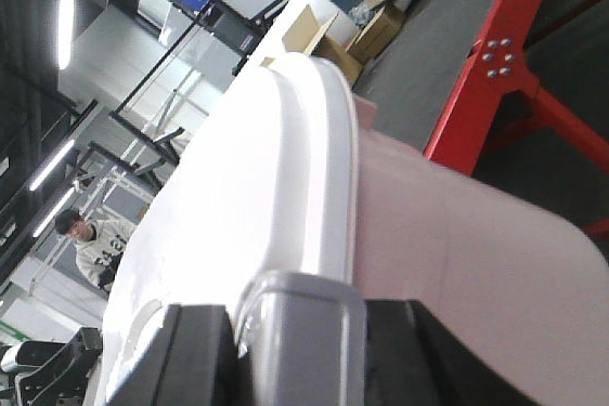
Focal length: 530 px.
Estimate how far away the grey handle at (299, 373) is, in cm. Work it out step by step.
True size ≈ 2.2 cm
Endpoints: (238, 372), (363, 375)
Size in pixels = √((363 - 238)² + (375 - 372)²) = 125 px
Depth = focal length · true size / size in pixels = 530 · 2.2 / 125 = 9.3 cm
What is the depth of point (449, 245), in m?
0.142
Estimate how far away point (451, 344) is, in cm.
8.8
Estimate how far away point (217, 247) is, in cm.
16.1
